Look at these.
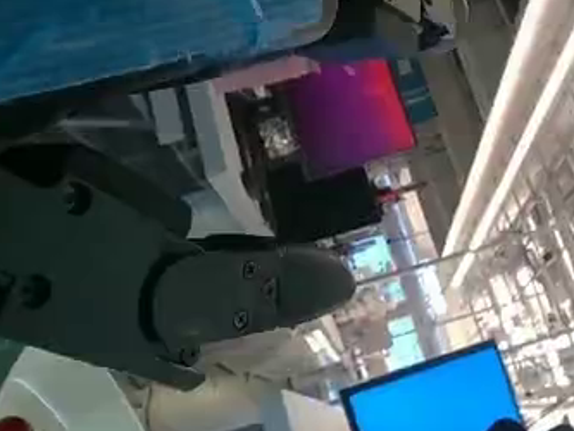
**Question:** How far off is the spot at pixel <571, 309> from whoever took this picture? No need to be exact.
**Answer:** 5.8 m

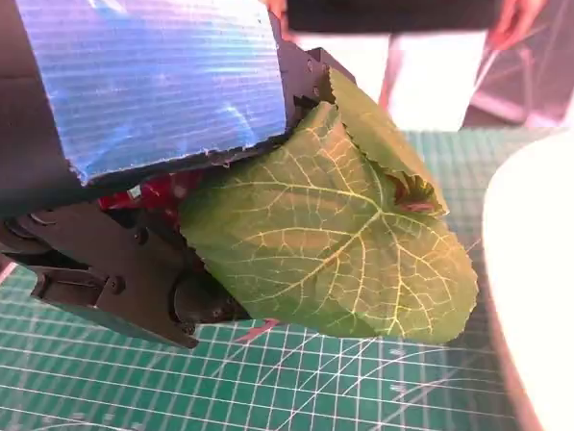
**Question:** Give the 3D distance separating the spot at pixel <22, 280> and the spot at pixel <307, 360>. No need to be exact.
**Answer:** 0.2 m

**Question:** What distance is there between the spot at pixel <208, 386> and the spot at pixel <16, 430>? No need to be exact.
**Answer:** 0.1 m

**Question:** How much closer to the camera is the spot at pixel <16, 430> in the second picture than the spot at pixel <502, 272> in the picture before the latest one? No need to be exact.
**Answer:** 5.6 m

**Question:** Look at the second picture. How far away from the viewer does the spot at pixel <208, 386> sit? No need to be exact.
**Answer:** 0.2 m

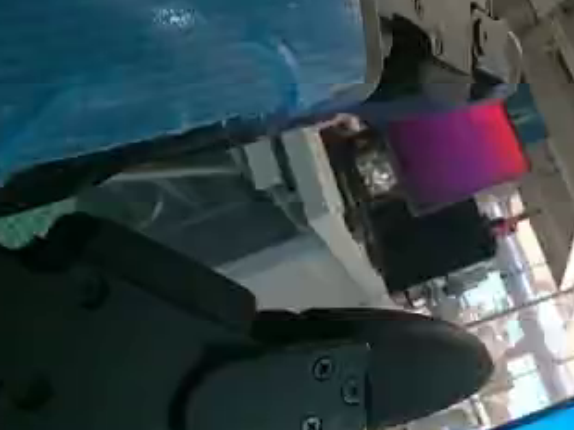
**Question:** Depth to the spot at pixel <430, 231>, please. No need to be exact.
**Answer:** 2.2 m

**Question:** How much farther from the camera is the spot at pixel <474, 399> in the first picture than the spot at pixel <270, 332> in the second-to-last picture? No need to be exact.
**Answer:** 1.3 m

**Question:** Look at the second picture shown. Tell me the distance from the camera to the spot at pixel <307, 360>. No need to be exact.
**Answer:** 0.2 m

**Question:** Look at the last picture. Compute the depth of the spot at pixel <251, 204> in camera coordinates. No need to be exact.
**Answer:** 2.1 m

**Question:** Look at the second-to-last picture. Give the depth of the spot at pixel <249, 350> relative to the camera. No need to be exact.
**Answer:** 0.2 m

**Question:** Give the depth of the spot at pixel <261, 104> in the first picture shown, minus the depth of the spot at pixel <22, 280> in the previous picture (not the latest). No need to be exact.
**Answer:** 2.1 m

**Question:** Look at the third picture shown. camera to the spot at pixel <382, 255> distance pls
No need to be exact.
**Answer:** 2.2 m

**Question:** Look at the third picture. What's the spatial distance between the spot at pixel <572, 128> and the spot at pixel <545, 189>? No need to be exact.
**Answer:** 0.5 m

